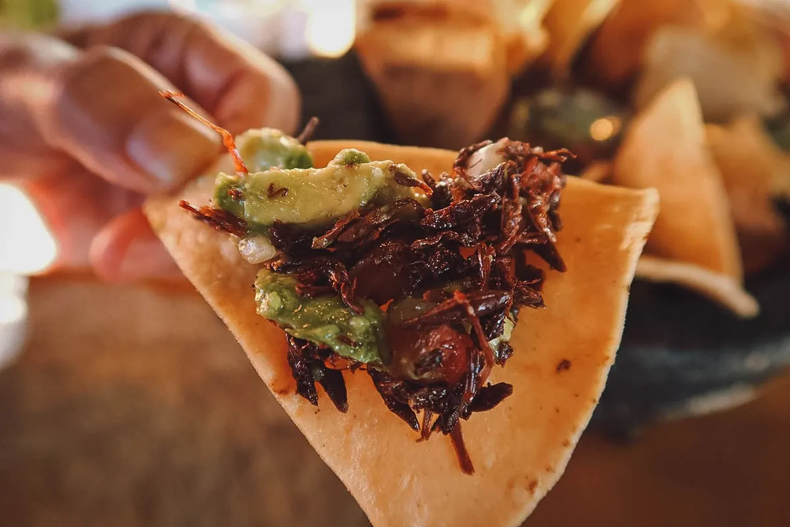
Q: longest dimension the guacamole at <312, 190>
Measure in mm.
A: 36 millimetres.
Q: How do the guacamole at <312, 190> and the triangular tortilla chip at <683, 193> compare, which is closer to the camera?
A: The guacamole.
